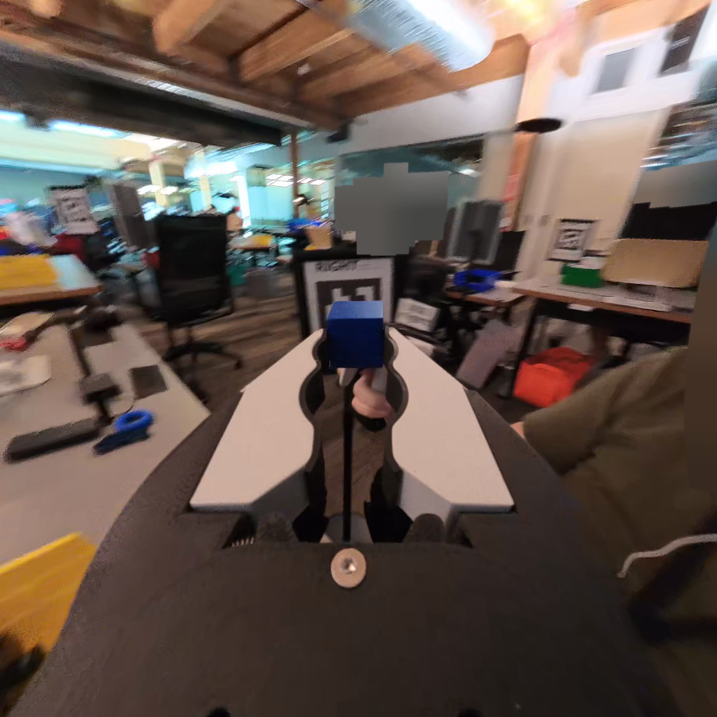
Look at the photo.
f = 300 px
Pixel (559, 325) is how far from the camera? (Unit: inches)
Estimated at 126.9 in.

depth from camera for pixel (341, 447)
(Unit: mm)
About 1558 mm from the camera.

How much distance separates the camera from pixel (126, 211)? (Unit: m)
Around 1.392 m.

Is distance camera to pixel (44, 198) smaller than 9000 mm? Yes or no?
Yes.

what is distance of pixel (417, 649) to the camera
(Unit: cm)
The camera is 4.2 cm from pixel (417, 649).

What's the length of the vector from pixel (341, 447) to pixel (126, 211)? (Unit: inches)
Around 59.8 in.

